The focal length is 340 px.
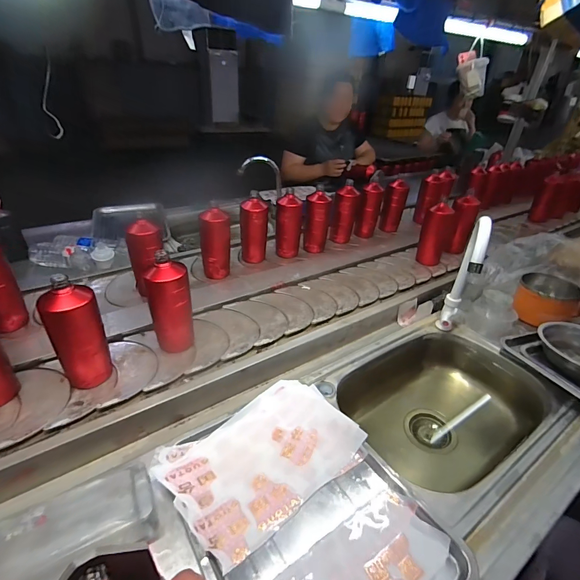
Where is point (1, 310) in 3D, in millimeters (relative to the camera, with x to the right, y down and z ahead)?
(-616, 44, 729)

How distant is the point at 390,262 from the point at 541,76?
1.529m

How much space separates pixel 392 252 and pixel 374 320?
384 mm

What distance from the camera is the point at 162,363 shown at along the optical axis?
0.690 metres

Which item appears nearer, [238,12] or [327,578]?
[327,578]

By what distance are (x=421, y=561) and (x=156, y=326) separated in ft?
1.895

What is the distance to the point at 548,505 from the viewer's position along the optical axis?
49.4 cm

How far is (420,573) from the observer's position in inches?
16.66

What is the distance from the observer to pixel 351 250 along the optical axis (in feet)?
3.830

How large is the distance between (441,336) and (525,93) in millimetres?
1769

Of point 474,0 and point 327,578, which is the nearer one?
point 327,578

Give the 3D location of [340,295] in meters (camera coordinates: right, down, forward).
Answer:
(0.139, 0.016, 0.936)

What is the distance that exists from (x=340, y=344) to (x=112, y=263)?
2.297 ft

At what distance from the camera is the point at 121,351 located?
0.717 m

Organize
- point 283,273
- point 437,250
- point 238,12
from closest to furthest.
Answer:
point 283,273
point 437,250
point 238,12

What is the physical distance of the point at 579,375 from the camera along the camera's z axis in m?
0.665

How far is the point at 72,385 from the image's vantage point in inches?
24.47

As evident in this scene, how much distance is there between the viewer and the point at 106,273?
98.9 cm

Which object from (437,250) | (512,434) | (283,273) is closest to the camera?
(512,434)

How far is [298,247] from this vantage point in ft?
3.645

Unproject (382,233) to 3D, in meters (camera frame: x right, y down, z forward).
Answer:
(0.357, -0.220, 1.320)

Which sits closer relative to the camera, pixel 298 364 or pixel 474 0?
pixel 298 364

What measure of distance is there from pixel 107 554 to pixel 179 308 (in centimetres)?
40.7
